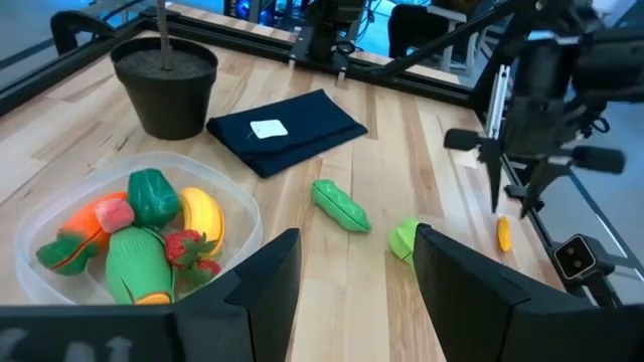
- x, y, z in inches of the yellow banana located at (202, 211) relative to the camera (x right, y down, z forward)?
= (-4.7, 1.0, 12.5)
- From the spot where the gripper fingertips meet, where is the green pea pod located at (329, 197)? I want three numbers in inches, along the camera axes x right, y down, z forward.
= (-0.2, -0.1, 11.0)
